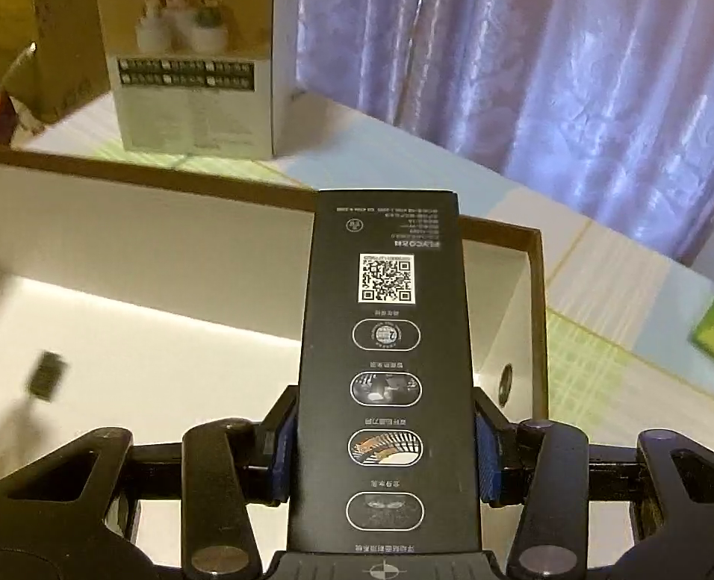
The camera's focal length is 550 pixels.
- the long black product box located at (x=385, y=366) camera distance: 5 inches
- the pale table located at (x=609, y=345) camera distance: 13 inches
- the spot at (x=30, y=214) camera distance: 11 inches
- the storage box located at (x=249, y=192) camera distance: 10 inches
- the spot at (x=574, y=451) camera distance: 3 inches
- the spot at (x=137, y=36) camera distance: 14 inches
- the spot at (x=626, y=191) distance to camera: 48 inches
- depth to the spot at (x=326, y=63): 58 inches
